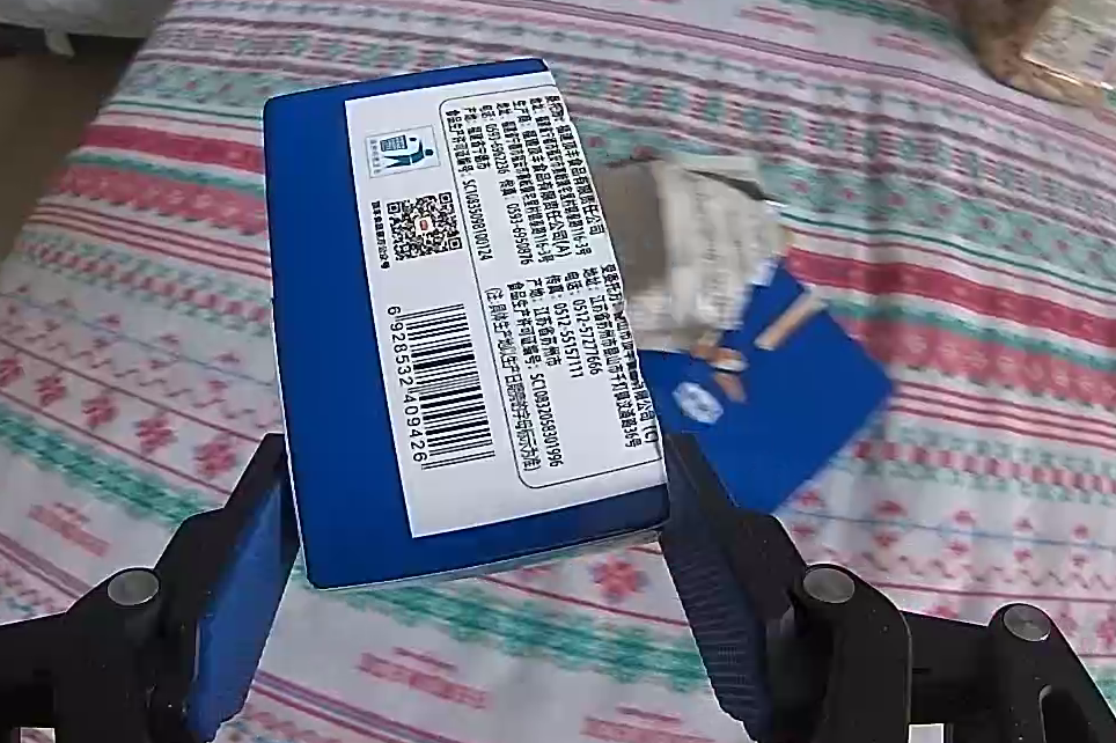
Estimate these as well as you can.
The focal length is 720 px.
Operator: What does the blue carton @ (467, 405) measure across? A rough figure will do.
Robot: 54 millimetres
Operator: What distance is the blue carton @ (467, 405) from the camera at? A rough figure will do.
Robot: 102 millimetres
